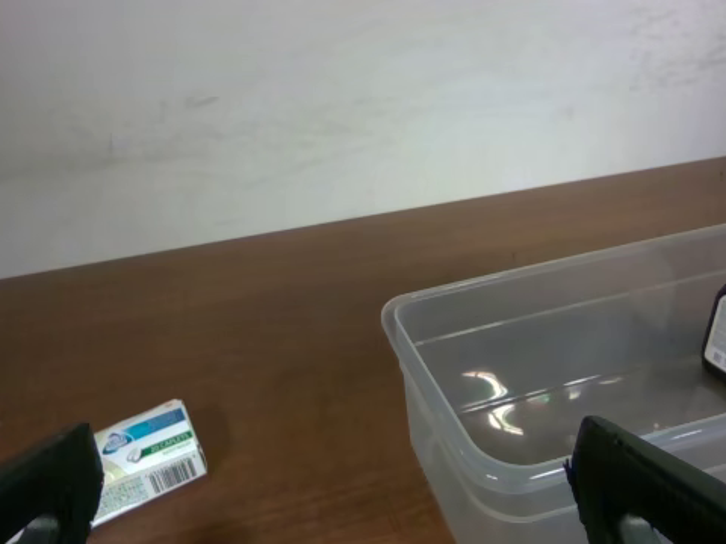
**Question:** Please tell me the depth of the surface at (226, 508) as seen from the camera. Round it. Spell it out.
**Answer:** Twenty-eight centimetres.

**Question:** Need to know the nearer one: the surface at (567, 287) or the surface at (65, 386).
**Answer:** The surface at (567, 287).

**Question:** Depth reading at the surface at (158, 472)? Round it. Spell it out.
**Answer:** Twenty-eight centimetres.

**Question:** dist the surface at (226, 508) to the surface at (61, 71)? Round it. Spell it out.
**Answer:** Forty-six centimetres.

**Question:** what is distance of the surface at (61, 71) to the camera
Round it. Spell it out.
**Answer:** Forty-nine centimetres.

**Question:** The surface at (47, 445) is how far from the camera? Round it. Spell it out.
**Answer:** Eight centimetres.

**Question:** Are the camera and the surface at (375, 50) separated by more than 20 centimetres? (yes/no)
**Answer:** Yes.

